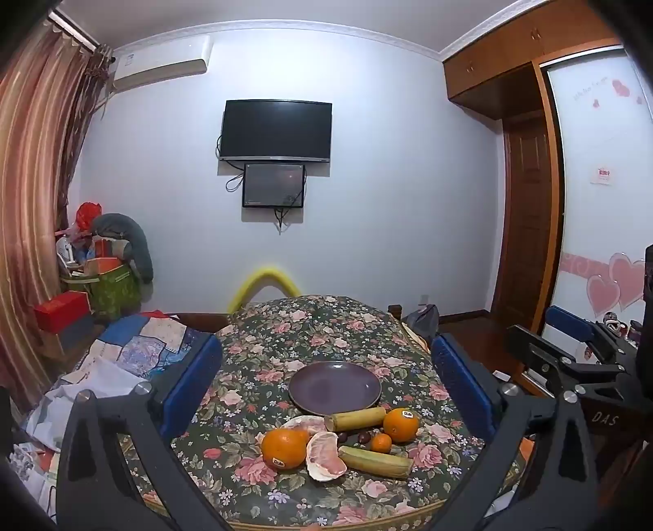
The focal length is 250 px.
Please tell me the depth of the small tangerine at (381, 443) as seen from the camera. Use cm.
about 31.1 cm
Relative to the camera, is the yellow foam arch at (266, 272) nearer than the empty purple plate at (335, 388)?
no
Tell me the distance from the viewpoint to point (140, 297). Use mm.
about 1503 mm
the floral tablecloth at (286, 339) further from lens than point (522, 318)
no
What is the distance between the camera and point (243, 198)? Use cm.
about 149.3 cm
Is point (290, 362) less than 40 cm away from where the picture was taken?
no
